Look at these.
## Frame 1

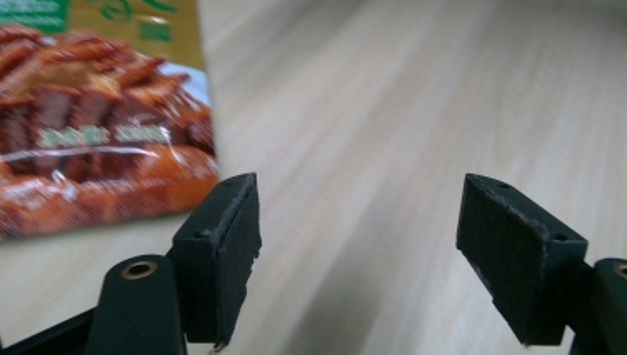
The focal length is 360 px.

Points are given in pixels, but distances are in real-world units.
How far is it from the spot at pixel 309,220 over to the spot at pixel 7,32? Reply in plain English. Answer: My estimate is 158 mm.
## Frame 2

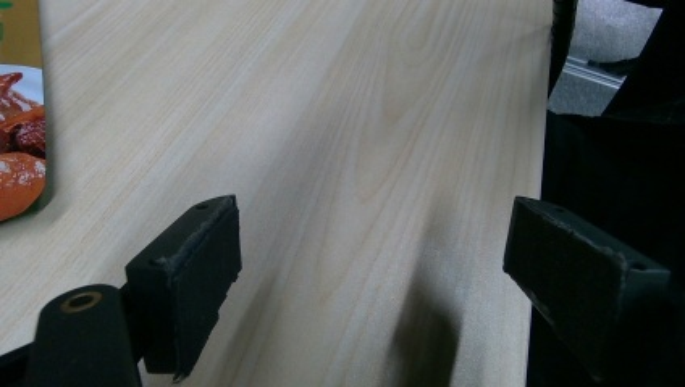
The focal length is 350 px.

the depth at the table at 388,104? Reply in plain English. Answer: It's 164 mm away.
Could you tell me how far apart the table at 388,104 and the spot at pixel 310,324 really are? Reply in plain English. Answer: Best guess: 103 mm.
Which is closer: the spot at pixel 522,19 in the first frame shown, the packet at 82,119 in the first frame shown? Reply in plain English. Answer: The packet at 82,119 in the first frame shown.
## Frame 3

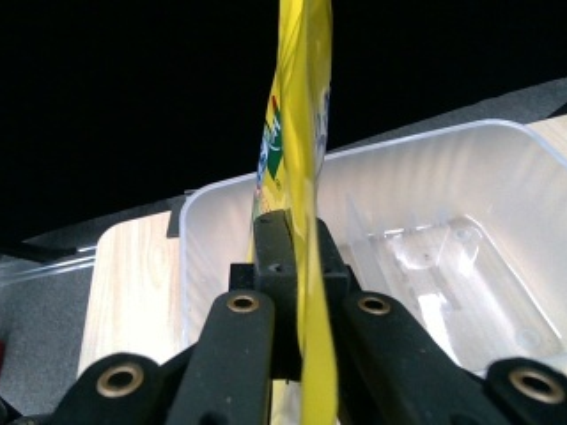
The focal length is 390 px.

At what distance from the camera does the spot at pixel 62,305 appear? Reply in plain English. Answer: It's 1054 mm away.
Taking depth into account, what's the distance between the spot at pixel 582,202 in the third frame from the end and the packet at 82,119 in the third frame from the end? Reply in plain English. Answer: The distance is about 225 mm.
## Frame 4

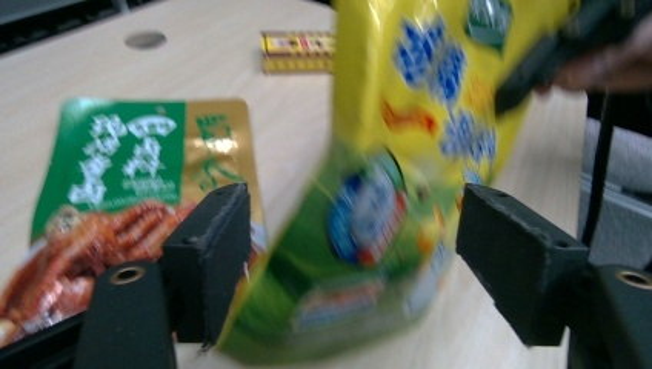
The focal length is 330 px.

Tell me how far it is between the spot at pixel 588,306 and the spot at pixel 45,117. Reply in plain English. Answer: That's roughly 414 mm.
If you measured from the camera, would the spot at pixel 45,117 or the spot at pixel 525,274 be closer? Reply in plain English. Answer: The closer one is the spot at pixel 525,274.
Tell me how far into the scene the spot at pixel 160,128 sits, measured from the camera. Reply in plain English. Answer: Maybe 305 mm.
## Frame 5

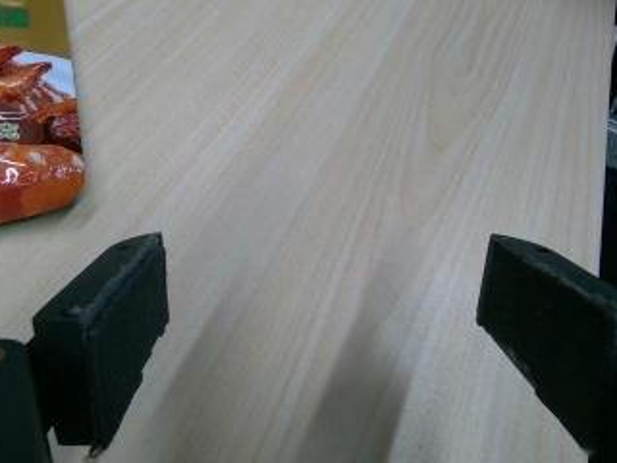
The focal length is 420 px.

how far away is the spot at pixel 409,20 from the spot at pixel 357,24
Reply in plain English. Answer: 29 mm or so.
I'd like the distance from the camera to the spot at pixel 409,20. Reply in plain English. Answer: The spot at pixel 409,20 sits about 216 mm away.
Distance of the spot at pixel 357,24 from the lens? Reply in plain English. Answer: Its depth is about 208 mm.
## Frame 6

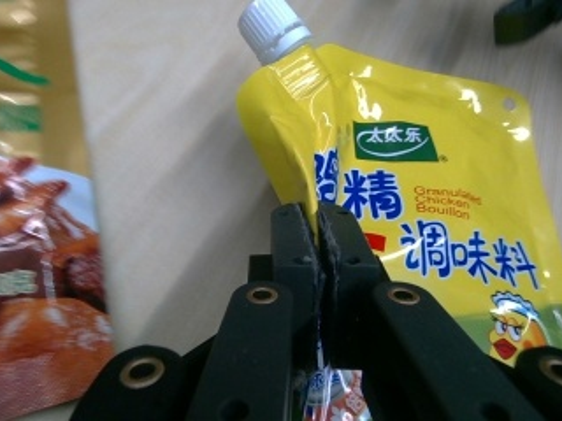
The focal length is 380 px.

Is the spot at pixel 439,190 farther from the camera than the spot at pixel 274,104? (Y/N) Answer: Y
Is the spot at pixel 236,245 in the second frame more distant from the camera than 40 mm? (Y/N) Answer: Y
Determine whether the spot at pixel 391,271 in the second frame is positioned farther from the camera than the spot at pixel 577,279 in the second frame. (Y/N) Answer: Y
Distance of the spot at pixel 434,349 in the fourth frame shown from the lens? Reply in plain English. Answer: The camera is 205 mm from the spot at pixel 434,349 in the fourth frame shown.
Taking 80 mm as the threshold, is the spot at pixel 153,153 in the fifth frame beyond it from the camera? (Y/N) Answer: Y
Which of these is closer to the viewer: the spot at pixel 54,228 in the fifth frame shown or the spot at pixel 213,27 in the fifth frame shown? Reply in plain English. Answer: Going with the spot at pixel 54,228 in the fifth frame shown.
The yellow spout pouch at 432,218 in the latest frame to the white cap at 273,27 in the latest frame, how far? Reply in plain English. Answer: Close to 83 mm.
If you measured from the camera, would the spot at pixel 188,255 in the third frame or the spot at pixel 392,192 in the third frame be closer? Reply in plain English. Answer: The spot at pixel 188,255 in the third frame, it seems.
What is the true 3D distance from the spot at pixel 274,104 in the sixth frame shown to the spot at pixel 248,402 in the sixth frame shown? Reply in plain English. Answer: 84 mm
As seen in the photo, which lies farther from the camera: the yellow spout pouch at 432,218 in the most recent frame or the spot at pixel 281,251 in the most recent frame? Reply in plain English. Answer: The yellow spout pouch at 432,218 in the most recent frame is more distant.
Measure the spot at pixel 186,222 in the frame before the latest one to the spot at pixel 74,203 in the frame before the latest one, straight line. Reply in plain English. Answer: approx 38 mm
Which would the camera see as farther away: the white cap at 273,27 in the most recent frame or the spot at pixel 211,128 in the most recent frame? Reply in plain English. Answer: The spot at pixel 211,128 in the most recent frame is more distant.
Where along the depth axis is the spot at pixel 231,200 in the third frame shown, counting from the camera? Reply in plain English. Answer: Depth: 277 mm.
